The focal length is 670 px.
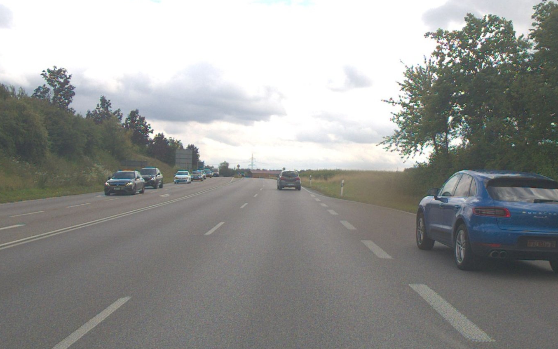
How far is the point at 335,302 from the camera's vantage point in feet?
25.7

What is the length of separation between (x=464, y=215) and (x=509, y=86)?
24486 millimetres

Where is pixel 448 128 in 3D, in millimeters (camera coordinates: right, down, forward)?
(9995, -2577, 38958)

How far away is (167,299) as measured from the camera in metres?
7.89

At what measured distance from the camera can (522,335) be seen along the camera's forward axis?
20.3 feet

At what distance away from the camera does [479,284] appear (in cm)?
918

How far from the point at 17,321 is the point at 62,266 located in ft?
13.1

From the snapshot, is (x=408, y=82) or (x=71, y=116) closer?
(x=408, y=82)

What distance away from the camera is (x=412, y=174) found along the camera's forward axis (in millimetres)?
40552

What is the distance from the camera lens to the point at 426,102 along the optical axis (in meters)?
38.6

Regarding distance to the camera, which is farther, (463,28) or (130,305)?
(463,28)

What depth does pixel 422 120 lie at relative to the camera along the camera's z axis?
127 feet

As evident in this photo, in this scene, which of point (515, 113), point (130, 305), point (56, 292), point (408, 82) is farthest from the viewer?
point (408, 82)

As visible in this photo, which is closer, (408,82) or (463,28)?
(463,28)

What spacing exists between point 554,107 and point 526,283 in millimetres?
22222

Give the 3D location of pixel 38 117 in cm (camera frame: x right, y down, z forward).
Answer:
(-1735, -390, 4869)

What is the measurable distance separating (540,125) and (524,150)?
202 cm

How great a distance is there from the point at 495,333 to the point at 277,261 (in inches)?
215

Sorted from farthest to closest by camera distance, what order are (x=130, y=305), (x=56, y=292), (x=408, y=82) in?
1. (x=408, y=82)
2. (x=56, y=292)
3. (x=130, y=305)

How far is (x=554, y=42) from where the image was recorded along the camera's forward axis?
2304 centimetres

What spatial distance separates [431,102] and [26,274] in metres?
32.0

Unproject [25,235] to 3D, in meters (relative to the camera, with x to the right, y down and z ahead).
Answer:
(-6.00, 1.37, 15.98)

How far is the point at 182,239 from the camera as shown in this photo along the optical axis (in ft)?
48.9
